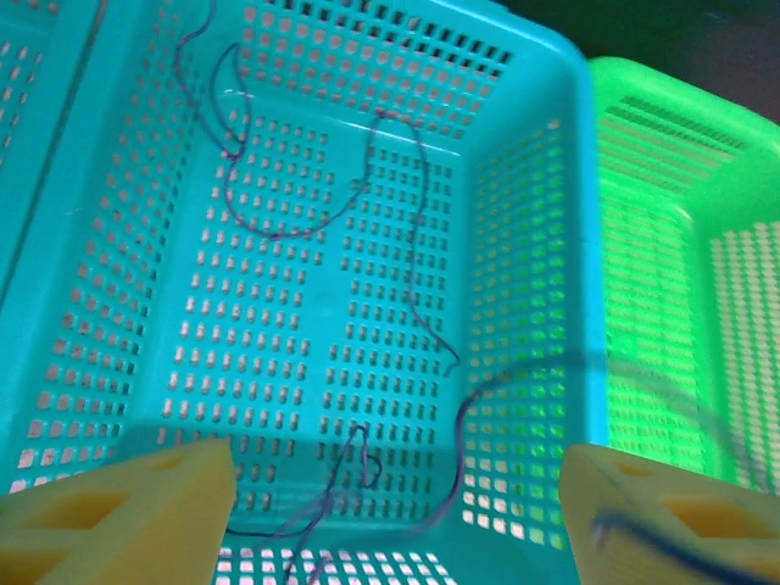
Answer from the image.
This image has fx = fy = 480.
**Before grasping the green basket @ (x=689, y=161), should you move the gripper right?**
Yes

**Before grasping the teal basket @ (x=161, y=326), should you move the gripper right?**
No

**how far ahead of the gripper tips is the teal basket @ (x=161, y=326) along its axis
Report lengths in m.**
About 0.163 metres

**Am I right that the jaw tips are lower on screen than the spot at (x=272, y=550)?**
No

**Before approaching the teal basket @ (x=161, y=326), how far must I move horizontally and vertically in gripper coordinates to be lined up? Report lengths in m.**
0.135 metres left; 0.068 metres down

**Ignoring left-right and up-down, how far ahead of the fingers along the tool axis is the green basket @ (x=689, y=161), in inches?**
About 13.9 inches

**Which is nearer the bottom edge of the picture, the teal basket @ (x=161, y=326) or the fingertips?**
The fingertips

